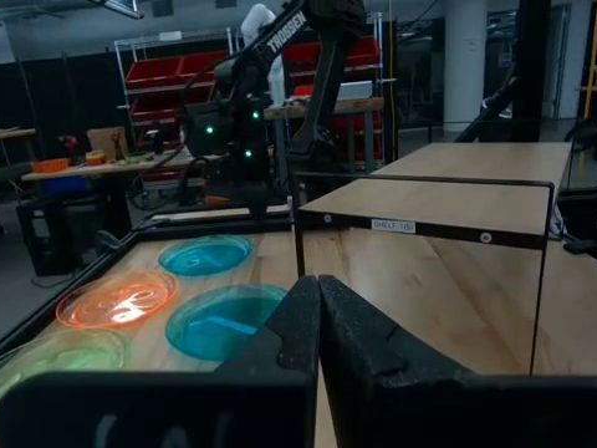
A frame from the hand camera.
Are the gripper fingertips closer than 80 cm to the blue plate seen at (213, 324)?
yes

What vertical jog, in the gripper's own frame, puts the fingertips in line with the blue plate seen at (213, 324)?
down 21.1 cm

